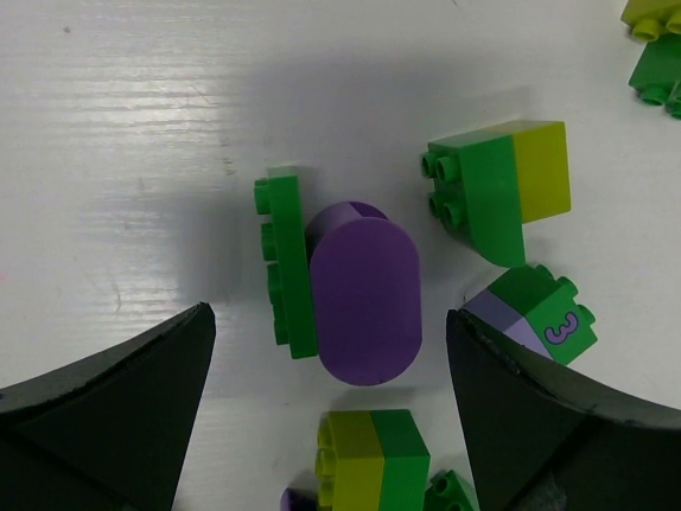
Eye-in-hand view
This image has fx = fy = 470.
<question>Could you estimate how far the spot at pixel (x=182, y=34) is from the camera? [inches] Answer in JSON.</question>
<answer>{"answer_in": 6.2}</answer>
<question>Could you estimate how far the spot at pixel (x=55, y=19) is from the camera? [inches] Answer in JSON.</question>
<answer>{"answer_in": 5.9}</answer>
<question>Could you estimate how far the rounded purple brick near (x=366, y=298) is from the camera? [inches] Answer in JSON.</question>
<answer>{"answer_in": 6.3}</answer>
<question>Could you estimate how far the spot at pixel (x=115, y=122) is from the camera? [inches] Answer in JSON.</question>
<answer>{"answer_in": 6.4}</answer>
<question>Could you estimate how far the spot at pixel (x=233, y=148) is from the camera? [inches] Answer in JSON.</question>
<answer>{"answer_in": 6.7}</answer>
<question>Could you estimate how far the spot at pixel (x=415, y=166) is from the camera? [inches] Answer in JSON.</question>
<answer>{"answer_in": 7.1}</answer>
